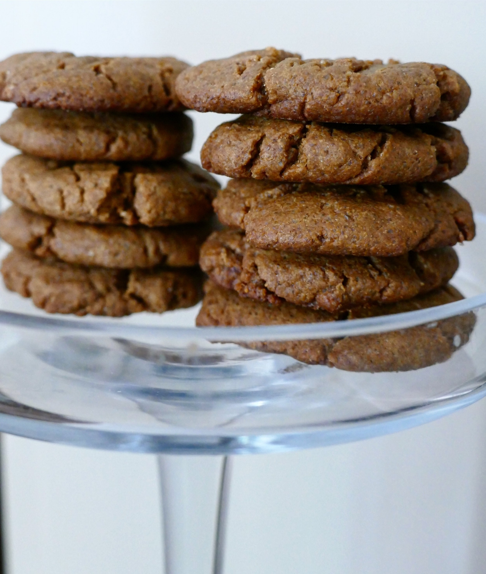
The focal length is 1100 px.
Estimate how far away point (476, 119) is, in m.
0.316
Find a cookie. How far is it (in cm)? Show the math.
Position in the image: (325, 89)
Edge pixels: (175, 82), (469, 96)
Span in pixels = √((469 − 175)² + (96 − 82)²) = 294 px
Real span ≈ 6.3 cm
Distance = focal length × real span ÷ span in pixels = 1100 × 6.3 ÷ 294 = 23.6 cm
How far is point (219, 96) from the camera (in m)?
0.240
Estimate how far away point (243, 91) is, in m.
0.237
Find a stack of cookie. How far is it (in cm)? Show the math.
Position in the image: (334, 200)
Edge pixels: (286, 52), (387, 370)
Span in pixels = √((387 − 286)² + (370 − 52)²) = 334 px
Real span ≈ 7.3 cm
Distance = focal length × real span ÷ span in pixels = 1100 × 7.3 ÷ 334 = 24.0 cm
